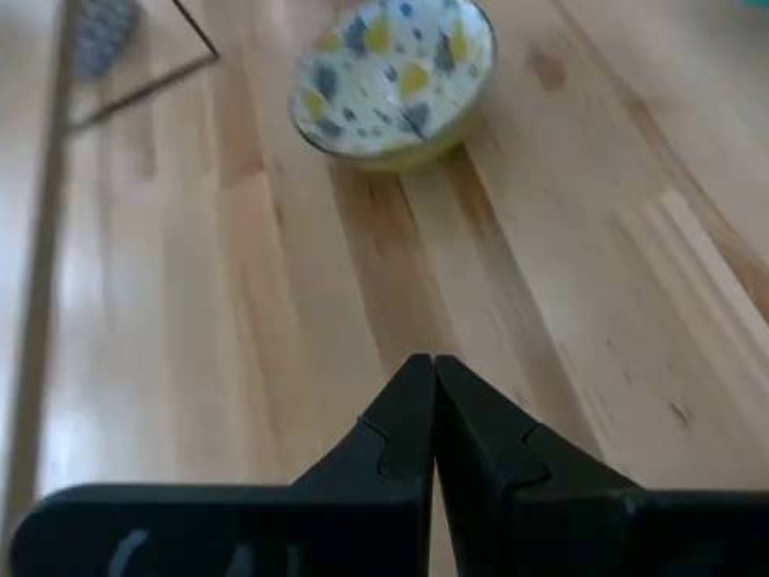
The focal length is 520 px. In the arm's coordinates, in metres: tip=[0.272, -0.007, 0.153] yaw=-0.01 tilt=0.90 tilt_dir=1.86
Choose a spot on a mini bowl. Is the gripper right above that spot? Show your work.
Mini bowl: at (394, 72)
Where the gripper would land: (534, 485)
Error right in the picture ≈ -0.051 m
Error up in the picture ≈ 0.247 m
Picture right, in the arm's axes = (cos(yaw), sin(yaw)) = (cos(-0.01), sin(-0.01)) = (1.000, -0.010)
Picture up, in the arm's axes = (-sin(yaw), cos(yaw)) = (0.010, 1.000)
Move = error right × picture right + error up × picture up = -0.051 × (1.000, -0.010) + 0.247 × (0.010, 1.000) = (-0.049, 0.248) m
Target = tip + move = (0.272, -0.007) + (-0.049, 0.248) = (0.223, 0.241) m
Length of the move = √((-0.049)² + 0.248²) = 0.253 m
Lined up (within 0.02 m)? 0.253 ≥ 0.02, so no
